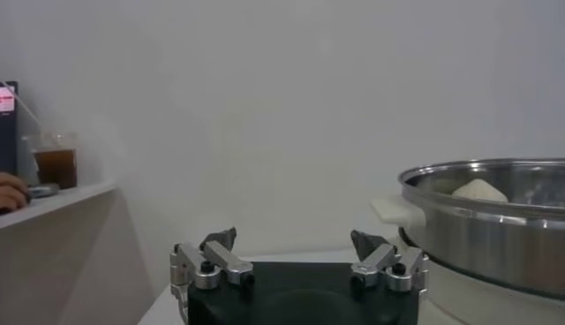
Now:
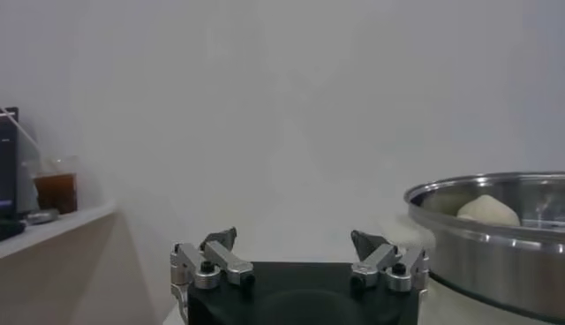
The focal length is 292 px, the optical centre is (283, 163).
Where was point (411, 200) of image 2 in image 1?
[405, 181]
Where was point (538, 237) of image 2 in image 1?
[524, 213]
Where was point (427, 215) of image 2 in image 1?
[420, 195]
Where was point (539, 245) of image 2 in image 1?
[525, 220]
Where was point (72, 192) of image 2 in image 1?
[72, 168]
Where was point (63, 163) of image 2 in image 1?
[63, 139]
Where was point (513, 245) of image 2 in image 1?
[500, 221]
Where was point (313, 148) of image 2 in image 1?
[312, 132]
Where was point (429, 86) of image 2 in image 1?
[430, 73]
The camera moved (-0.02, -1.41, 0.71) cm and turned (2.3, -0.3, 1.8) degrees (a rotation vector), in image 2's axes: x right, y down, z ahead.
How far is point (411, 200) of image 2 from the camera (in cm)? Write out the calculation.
Same point in image 1: (405, 181)
Lens distortion: small
Without the rotation = (405, 181) rotated by (-2.3, 0.3, -1.8) degrees = (408, 189)
Parallax in y = 189 - 200 = -11 px
Pixels from centre = 189 - 163 = 26 px
Depth = (focal length × move down - pixels from centre × move ahead) / parallax = (292 × (-1.41) - 26 × 0.71) / (-11) = (-411.72 - 18.46) / (-11) = -430.18 / (-11) = 39.1 cm
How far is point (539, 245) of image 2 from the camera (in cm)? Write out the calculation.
Same point in image 1: (525, 220)
Lens distortion: small
Without the rotation = (525, 220) rotated by (-2.3, 0.3, -1.8) degrees = (531, 225)
Parallax in y = 225 - 245 = -20 px
Pixels from centre = 225 - 163 = 62 px
Depth = (focal length × move down - pixels from centre × move ahead) / parallax = (292 × (-1.41) - 62 × 0.71) / (-20) = (-411.72 - 44.02) / (-20) = -455.74 / (-20) = 22.8 cm
